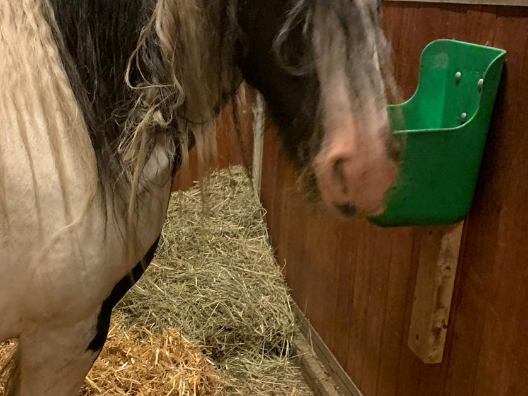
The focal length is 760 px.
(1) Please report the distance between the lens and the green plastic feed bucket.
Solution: 123 cm
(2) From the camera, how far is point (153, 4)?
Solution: 107 cm
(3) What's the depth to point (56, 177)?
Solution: 107 cm
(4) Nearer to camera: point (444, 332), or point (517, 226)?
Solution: point (517, 226)
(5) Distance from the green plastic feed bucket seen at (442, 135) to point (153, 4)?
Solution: 52 cm
